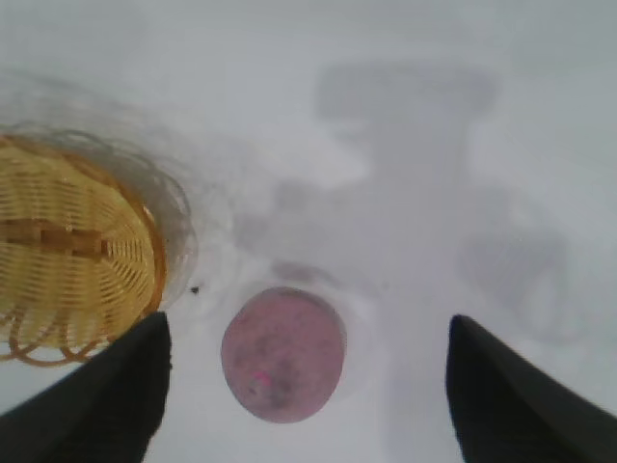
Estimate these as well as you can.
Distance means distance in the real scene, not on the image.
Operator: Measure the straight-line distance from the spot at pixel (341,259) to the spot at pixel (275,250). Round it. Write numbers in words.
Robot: four centimetres
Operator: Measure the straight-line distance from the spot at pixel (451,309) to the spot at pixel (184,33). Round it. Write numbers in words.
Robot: twenty-one centimetres
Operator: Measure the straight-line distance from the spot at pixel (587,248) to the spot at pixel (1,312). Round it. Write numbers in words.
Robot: thirty-three centimetres
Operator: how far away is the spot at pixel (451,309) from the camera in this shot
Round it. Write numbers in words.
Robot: twenty-seven centimetres
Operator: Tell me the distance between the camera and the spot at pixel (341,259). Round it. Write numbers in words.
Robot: twenty-eight centimetres
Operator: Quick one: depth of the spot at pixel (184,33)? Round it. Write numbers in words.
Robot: twenty-eight centimetres
